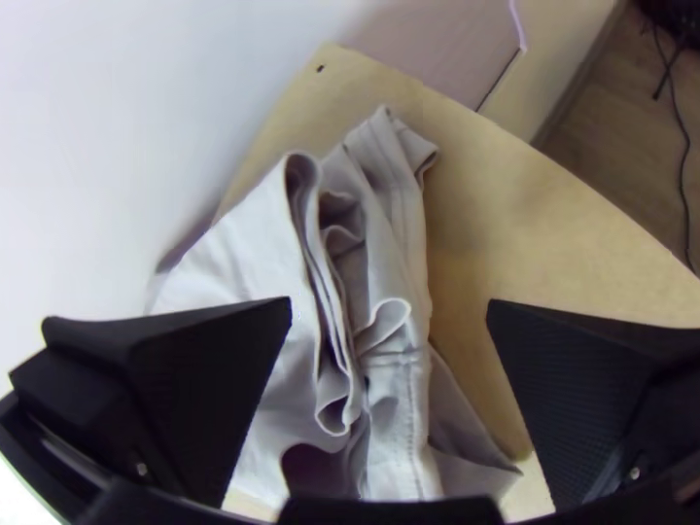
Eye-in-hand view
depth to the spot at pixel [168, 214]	28.7 cm
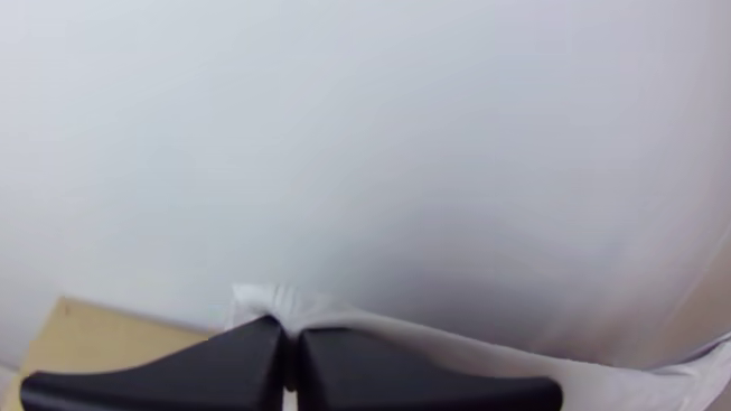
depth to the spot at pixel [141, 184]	39.5 cm
